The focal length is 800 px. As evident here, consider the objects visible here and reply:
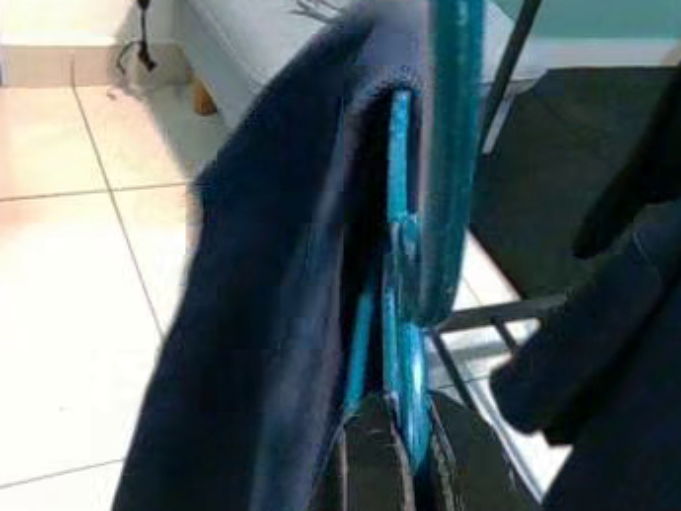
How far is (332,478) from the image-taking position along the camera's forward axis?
0.08m

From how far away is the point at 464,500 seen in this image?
7.8 centimetres

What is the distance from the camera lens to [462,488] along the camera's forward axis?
0.262ft

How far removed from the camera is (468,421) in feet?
0.29
